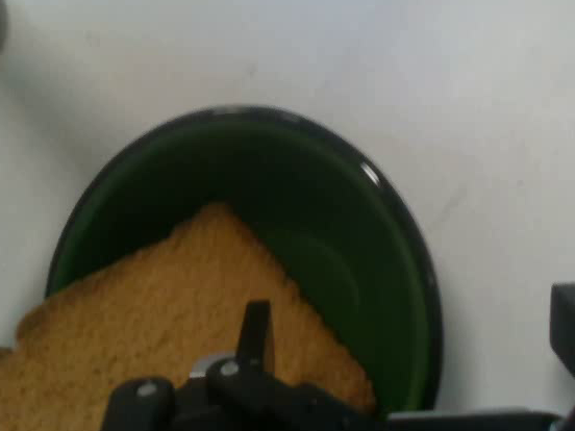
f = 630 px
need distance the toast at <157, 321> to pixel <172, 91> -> Looks like 12.3 cm.
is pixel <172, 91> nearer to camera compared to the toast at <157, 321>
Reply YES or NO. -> NO.
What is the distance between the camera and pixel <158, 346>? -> The depth is 22.7 cm.
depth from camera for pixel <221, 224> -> About 25.2 cm.
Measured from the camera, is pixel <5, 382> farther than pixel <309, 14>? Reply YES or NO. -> NO.
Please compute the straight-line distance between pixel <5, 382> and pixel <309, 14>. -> Roughly 19.3 cm.
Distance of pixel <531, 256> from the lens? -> Estimated at 23.7 cm.
